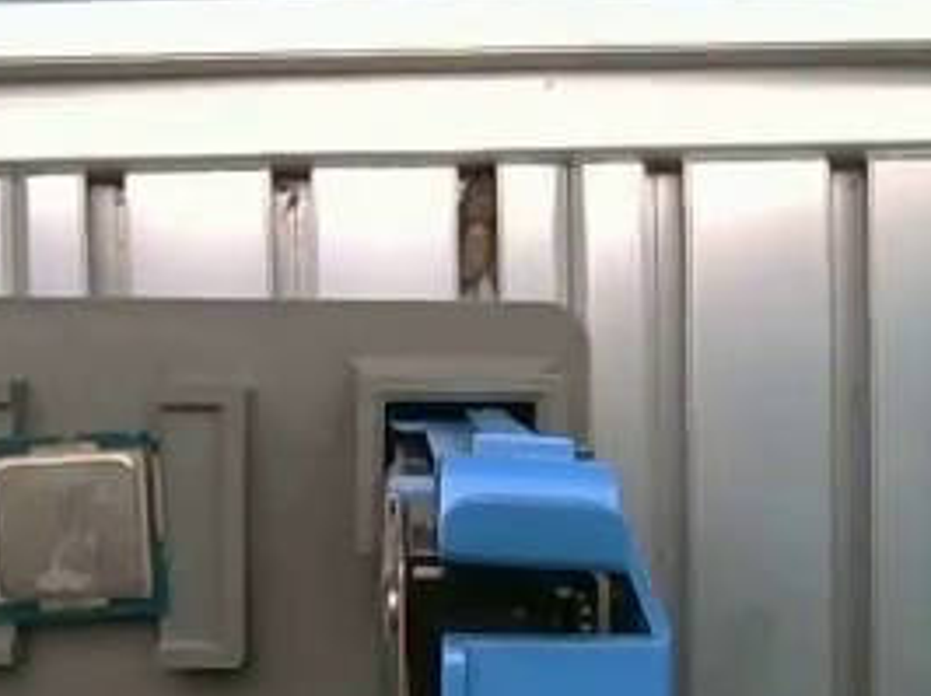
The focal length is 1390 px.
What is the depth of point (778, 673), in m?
0.302
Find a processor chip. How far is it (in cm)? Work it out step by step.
Pixel: (71, 522)
Opposite edges: (68, 439), (76, 617)
Span in pixels = √((76 − 68)² + (617 − 439)²) = 178 px
Physical span ≈ 3.6 cm
Distance = focal length × physical span / span in pixels = 1390 × 3.6 / 178 = 28.1 cm
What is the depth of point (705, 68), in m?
0.298
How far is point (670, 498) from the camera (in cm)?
30.0
